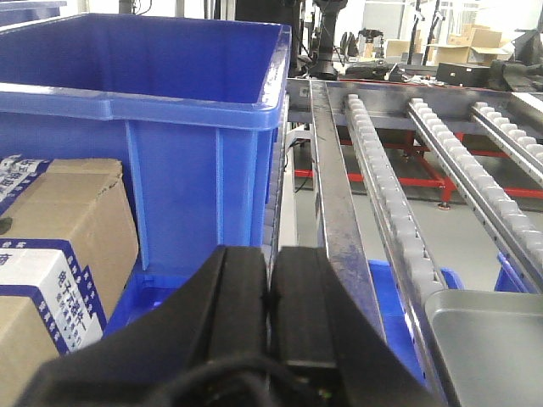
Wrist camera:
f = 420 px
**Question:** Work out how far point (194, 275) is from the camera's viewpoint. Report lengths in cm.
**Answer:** Close to 9.9 centimeters.

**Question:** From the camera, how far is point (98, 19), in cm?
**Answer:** Point (98, 19) sits about 70.4 centimeters away.

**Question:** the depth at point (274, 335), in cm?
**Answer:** Somewhere near 8.2 centimeters.

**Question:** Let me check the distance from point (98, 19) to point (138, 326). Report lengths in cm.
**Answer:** Around 73.5 centimeters, point to point.

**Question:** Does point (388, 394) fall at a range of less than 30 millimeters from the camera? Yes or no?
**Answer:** No.

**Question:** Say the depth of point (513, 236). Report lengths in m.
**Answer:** 0.516 meters.

